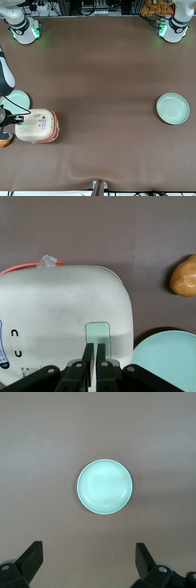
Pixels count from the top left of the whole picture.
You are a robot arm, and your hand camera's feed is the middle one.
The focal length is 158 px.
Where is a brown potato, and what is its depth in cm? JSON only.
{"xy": [194, 275], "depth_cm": 27.6}
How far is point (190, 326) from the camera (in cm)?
34.7
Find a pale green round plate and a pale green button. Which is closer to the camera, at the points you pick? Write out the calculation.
Pale green round plate: at (175, 361), depth ≈ 35.8 cm
Pale green button: at (97, 332), depth ≈ 16.7 cm
Compare the depths: 16.7 < 35.8
Closer to the camera: pale green button
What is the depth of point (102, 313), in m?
0.165
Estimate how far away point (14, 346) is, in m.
0.177
